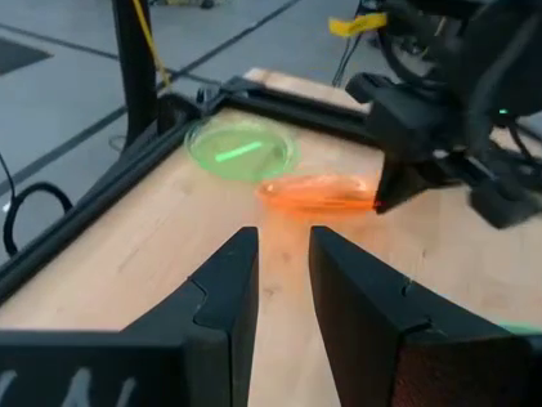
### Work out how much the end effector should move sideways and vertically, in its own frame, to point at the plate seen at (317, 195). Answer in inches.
3.0 in right and 5.4 in down

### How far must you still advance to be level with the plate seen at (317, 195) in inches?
14.8 in

